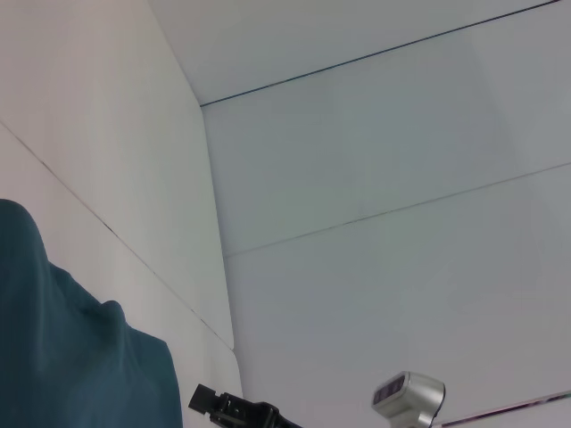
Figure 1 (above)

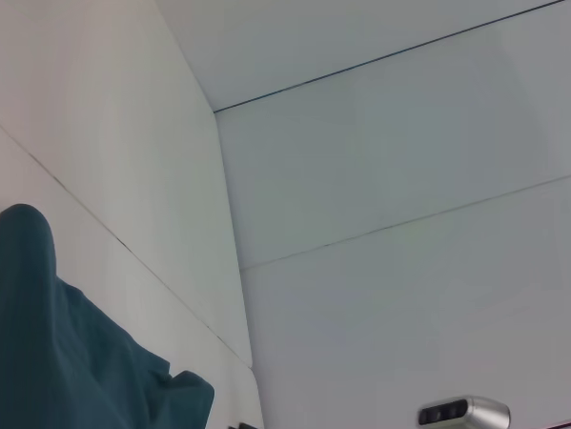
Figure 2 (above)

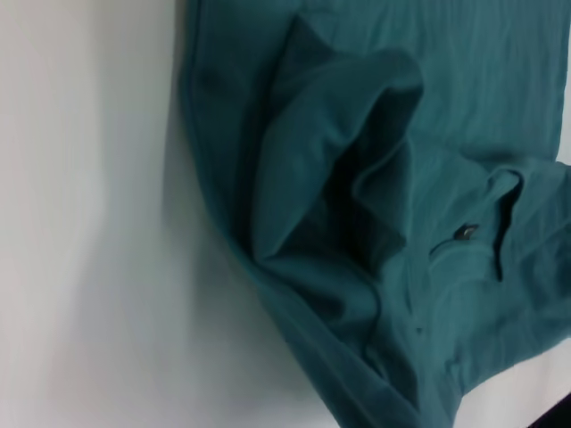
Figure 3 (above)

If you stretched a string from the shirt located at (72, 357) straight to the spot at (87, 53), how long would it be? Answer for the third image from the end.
36.2 cm
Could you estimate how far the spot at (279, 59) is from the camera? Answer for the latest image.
23.8 cm
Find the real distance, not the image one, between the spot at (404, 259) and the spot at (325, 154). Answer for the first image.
27.3 cm
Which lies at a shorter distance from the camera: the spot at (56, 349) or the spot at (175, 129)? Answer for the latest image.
the spot at (56, 349)
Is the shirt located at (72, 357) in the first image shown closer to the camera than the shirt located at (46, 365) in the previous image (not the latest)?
no
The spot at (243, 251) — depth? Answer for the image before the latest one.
108.5 cm
